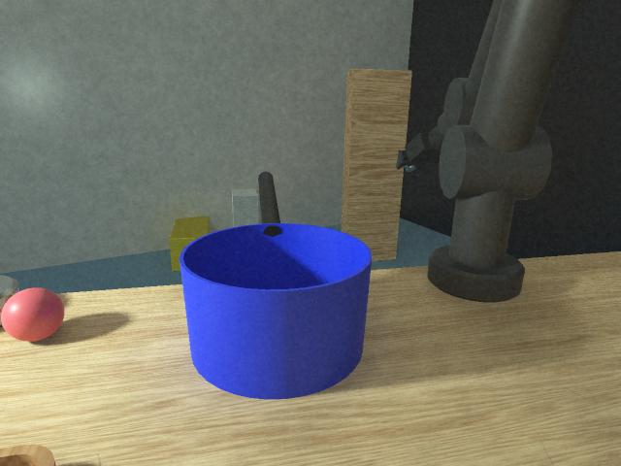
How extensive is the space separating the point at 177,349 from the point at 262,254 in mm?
133

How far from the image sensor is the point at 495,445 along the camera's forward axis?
0.913ft

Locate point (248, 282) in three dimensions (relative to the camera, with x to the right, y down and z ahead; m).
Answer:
(-0.069, 0.055, 0.453)

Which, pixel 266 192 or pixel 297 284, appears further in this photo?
pixel 266 192

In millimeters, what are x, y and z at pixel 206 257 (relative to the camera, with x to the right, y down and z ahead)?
(-104, 25, 404)

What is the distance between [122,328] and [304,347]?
0.707ft

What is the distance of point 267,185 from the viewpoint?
542 mm

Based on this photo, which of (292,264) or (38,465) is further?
(292,264)

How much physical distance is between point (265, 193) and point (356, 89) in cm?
237.9

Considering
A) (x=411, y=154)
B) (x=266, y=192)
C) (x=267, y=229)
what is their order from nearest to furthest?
(x=267, y=229), (x=266, y=192), (x=411, y=154)

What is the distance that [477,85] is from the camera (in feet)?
1.952

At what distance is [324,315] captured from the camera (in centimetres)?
30.4

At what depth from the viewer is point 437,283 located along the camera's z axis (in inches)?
19.99

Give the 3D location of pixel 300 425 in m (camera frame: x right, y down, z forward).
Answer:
(-0.007, 0.140, 0.292)

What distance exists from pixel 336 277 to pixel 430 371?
134mm

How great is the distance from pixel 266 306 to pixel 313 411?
9.1cm

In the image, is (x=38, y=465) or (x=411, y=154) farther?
(x=411, y=154)

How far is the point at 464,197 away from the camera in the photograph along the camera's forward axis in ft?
1.562

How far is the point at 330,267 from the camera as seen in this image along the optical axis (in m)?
0.438

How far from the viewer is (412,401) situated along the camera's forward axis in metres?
0.318

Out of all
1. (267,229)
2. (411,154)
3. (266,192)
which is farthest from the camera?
(411,154)

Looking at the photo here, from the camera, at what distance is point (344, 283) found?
0.308m

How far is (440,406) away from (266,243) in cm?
23.6
